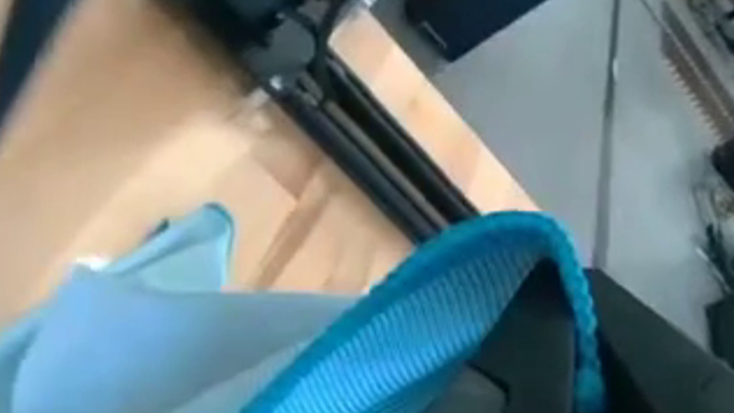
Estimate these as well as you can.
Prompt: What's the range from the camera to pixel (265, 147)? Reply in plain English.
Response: The photo places pixel (265, 147) at a depth of 54.5 centimetres.

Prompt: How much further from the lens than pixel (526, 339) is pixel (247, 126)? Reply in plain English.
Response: Pixel (247, 126) sits deeper in the scene than pixel (526, 339), by 45.9 centimetres.

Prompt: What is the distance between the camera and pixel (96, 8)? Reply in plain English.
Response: The photo places pixel (96, 8) at a depth of 48.9 centimetres.

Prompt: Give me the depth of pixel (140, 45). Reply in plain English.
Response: The depth at pixel (140, 45) is 50.2 centimetres.

